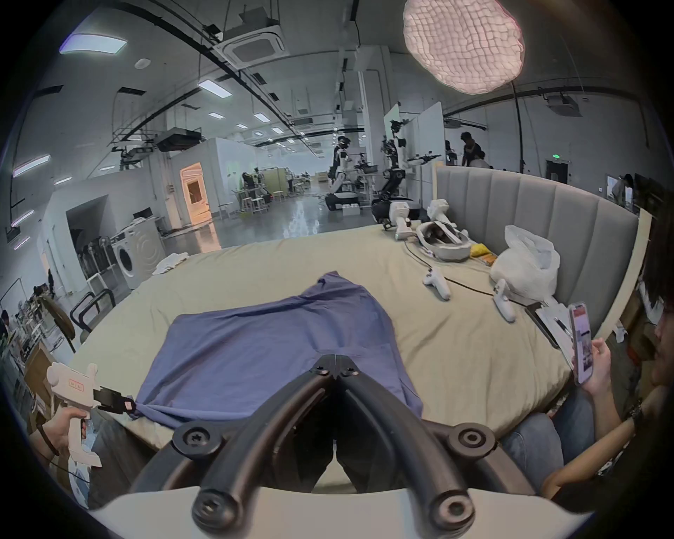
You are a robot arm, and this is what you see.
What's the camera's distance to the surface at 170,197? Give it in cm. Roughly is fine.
~541 cm

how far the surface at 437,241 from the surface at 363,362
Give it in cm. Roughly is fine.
~70 cm

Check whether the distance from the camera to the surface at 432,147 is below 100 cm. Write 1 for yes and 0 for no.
0

